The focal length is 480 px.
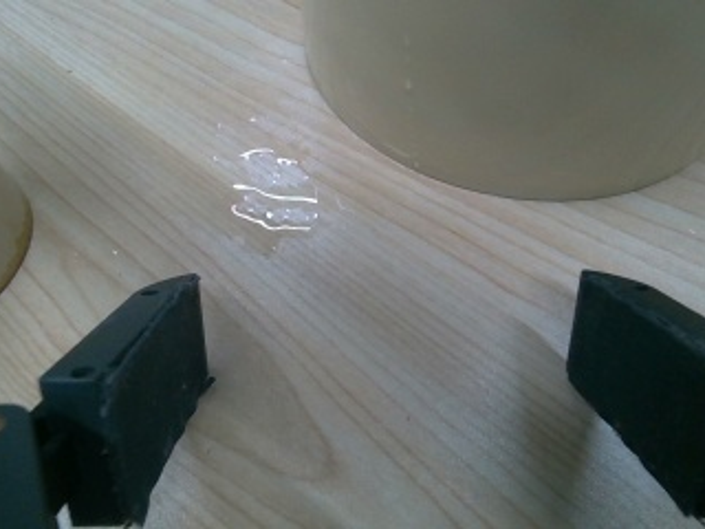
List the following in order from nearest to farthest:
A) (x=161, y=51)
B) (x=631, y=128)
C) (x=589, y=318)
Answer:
(x=589, y=318), (x=631, y=128), (x=161, y=51)

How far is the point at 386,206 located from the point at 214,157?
0.049m

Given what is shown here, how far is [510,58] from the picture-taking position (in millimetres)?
90

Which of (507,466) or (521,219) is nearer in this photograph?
(507,466)

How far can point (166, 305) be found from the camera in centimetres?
7.4

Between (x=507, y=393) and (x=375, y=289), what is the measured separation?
36 millimetres

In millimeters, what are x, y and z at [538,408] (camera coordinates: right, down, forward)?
(38, 30, 99)

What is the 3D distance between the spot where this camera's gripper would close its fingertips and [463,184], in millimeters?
37

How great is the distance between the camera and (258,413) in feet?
0.320

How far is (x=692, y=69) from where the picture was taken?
0.090 meters

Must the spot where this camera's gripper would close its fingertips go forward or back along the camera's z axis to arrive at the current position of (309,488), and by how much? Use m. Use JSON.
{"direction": "back", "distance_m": 0.022}

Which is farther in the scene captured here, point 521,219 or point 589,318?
point 521,219

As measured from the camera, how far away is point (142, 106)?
14.0 cm

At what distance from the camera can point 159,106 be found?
0.140m

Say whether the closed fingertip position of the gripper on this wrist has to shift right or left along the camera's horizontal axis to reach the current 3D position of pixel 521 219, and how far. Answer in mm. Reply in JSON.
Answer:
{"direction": "right", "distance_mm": 35}

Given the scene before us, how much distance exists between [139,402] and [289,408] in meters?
0.039

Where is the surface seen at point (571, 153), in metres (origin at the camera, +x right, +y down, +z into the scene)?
(0.049, -0.025, 0.108)

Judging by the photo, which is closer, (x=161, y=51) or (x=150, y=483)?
(x=150, y=483)

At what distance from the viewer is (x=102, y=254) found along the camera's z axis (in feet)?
0.378

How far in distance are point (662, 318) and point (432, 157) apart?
0.067 m

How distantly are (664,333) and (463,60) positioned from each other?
0.061 meters

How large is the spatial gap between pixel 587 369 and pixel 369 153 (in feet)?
0.255

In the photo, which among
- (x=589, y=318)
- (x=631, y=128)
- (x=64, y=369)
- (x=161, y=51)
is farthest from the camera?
(x=161, y=51)

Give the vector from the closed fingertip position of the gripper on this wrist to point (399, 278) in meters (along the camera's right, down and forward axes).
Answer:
(0.004, -0.003, 0.001)

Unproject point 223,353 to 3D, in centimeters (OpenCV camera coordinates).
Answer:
(-2.8, 1.9, 10.4)

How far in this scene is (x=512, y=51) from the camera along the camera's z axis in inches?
3.49

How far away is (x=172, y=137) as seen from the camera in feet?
0.439
